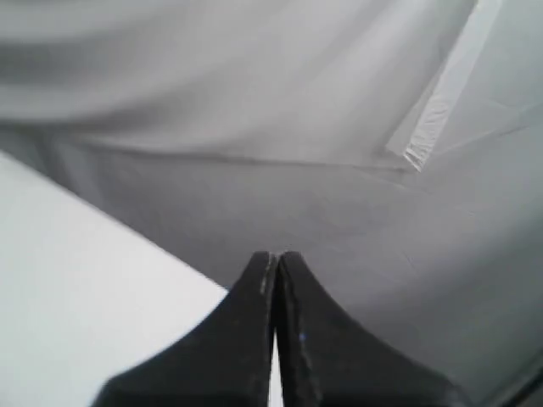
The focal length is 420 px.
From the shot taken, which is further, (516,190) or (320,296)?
(516,190)

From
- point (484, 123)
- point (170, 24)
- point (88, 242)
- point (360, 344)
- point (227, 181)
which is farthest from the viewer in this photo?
point (227, 181)

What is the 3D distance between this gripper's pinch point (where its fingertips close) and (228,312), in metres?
0.040

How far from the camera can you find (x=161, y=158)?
3.876ft

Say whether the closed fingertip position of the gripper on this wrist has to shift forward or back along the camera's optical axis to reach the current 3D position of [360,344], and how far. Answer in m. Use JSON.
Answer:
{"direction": "back", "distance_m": 0.051}

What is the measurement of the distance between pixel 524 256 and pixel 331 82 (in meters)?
0.576

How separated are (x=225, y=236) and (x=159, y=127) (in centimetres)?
35.9

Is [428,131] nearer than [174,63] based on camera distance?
Yes

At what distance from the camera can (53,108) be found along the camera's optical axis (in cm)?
121.3

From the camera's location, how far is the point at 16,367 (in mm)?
468

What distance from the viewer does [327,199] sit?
3.501ft

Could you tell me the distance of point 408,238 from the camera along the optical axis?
3.365 feet

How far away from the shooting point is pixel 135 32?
1038 millimetres

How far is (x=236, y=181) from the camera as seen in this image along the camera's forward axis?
1133 mm

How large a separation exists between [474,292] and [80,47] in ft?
3.803

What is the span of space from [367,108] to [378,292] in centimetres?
48.2

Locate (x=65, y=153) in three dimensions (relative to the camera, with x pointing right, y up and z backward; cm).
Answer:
(-63.0, 10.1, -129.4)

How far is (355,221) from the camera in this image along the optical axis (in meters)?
1.064

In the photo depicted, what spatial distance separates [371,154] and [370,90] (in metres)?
0.151

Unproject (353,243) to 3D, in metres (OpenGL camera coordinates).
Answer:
(0.214, -0.148, -1.085)

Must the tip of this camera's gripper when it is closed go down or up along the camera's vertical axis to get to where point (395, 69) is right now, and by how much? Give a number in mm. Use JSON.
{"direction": "up", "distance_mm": 281}

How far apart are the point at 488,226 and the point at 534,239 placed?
0.093 meters

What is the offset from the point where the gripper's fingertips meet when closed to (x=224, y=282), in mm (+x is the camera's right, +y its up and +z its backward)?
(-143, -258, -1150)

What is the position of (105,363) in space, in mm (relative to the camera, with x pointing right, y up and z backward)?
(-200, -214, -511)

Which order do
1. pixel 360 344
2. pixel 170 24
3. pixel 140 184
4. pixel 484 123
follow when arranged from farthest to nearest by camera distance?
pixel 140 184, pixel 170 24, pixel 484 123, pixel 360 344

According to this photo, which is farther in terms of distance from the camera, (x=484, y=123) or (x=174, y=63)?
(x=174, y=63)

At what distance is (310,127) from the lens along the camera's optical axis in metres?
1.004
